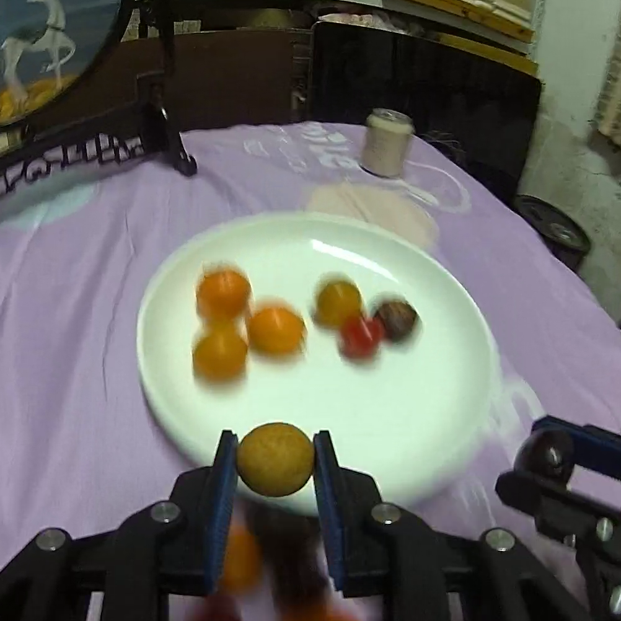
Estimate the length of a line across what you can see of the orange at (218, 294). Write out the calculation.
Actual size ≈ 3.9 cm
Endpoints: (196, 294), (250, 294)
Size in the image = 250 − 196 = 54 px
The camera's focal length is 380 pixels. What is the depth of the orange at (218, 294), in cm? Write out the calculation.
Depth = focal length × actual size ÷ size in the image = 380 × 3.9 ÷ 54 = 27.4 cm
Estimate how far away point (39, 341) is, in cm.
26.8
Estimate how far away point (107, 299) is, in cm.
29.7
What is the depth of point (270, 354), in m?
0.254
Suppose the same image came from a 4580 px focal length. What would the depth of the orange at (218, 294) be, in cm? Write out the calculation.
Depth = focal length × actual size ÷ size in the image = 4580 × 3.9 ÷ 54 = 330.8 cm
